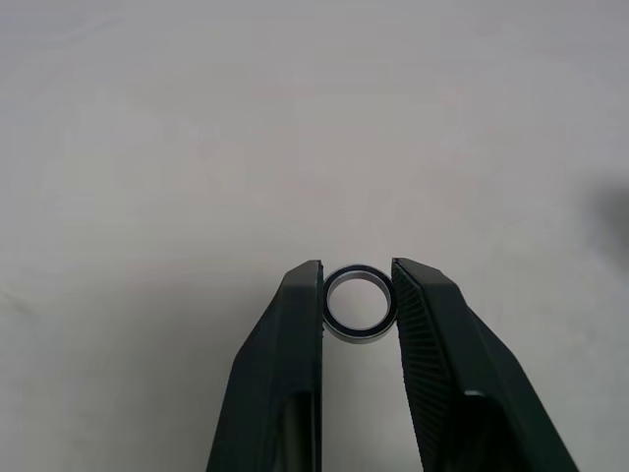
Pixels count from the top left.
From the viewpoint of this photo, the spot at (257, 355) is 7 cm away.
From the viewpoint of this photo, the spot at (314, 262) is 9 cm away.
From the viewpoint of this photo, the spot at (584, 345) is 14 cm away.
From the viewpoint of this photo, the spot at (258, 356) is 7 cm away.
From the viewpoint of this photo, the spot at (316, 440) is 6 cm away.
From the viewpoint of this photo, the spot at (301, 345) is 6 cm away.
